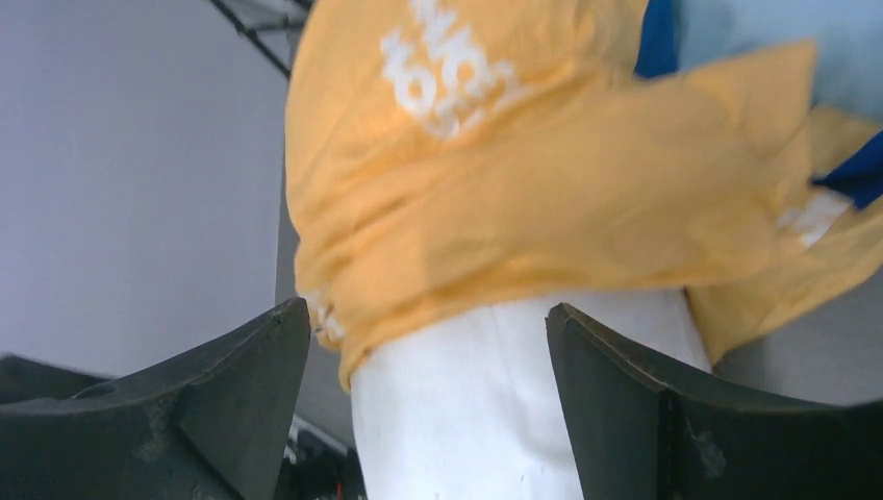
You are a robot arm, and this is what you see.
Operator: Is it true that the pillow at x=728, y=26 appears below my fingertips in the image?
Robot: No
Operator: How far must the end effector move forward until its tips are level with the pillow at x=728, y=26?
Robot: About 20.4 cm
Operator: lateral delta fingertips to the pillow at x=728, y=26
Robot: 18.5 cm right
